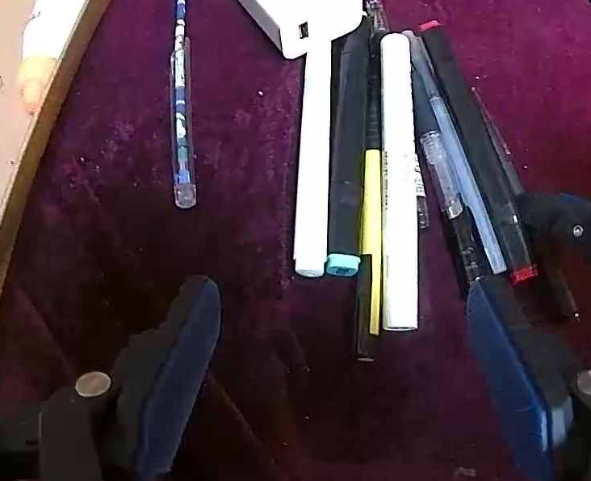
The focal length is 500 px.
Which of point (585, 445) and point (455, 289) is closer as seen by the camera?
point (585, 445)

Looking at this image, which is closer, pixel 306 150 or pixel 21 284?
pixel 21 284

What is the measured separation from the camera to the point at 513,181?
0.741 feet

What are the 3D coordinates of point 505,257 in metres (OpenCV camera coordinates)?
(0.096, 0.010, 0.213)

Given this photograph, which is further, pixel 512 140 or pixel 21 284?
pixel 512 140

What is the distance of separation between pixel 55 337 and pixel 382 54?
19.4 cm

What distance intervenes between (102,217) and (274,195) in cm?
7.3

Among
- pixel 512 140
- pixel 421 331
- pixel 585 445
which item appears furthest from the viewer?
pixel 512 140

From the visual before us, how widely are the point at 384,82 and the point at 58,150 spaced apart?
0.501 feet

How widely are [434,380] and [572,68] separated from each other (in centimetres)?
24.0

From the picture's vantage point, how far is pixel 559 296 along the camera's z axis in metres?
0.21

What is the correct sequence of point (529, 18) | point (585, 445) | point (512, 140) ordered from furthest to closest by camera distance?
point (529, 18), point (512, 140), point (585, 445)

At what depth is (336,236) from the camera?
0.20m

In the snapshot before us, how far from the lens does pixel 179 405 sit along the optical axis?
0.09 metres

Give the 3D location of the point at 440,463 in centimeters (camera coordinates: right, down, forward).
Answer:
(5.5, 9.2, 18.0)

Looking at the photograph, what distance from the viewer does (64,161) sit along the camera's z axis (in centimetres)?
19.4

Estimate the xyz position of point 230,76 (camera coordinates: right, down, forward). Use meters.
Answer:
(-0.032, -0.078, 0.228)

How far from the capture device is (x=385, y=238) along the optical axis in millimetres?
201

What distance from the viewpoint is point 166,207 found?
0.651 ft

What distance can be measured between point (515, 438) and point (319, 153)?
0.15 metres

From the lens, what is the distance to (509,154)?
0.794 feet

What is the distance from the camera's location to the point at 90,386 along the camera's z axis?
83 mm

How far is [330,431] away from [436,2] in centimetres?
25.7
